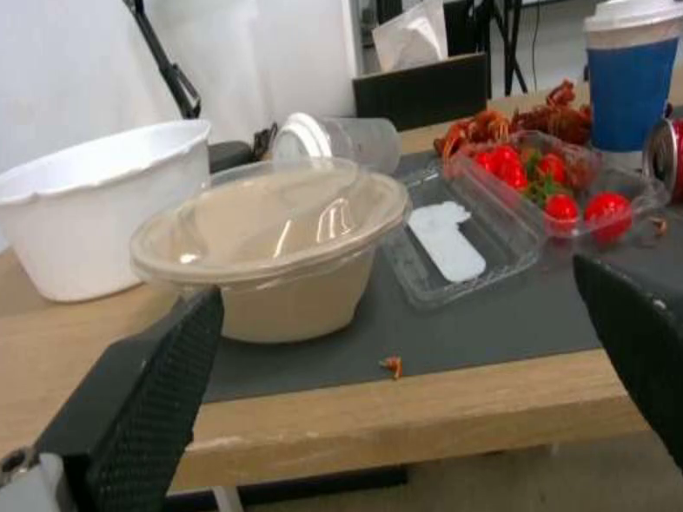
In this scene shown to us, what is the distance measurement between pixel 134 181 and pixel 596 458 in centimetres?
117.1

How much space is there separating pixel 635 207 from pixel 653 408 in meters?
0.27

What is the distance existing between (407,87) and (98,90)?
23.81 inches

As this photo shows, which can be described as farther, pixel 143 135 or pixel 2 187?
pixel 143 135

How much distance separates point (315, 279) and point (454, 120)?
541mm

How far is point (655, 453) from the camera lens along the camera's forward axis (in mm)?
1045

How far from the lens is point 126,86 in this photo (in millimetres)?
836

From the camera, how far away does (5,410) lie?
314 mm

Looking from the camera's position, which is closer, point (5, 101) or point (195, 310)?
point (195, 310)

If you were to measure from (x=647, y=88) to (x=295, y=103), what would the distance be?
563mm

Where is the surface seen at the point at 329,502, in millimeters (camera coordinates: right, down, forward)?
(-31, 497, 1147)

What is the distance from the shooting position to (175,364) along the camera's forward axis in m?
0.10

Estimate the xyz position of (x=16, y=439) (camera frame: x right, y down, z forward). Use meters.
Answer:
(-0.214, 0.091, 0.286)

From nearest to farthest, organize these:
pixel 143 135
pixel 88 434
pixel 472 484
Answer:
pixel 88 434, pixel 143 135, pixel 472 484

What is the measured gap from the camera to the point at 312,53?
76.1 centimetres

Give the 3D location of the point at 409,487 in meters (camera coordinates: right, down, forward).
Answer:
(0.182, 0.462, 1.125)

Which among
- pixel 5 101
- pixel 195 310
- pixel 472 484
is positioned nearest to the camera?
pixel 195 310

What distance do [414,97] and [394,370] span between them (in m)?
0.52

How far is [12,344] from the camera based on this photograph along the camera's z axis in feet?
1.28

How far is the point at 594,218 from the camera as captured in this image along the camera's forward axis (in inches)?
11.59

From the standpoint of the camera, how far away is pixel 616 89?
0.40 m

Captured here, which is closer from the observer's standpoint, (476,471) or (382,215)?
(382,215)

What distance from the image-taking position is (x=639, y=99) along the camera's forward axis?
38.8cm
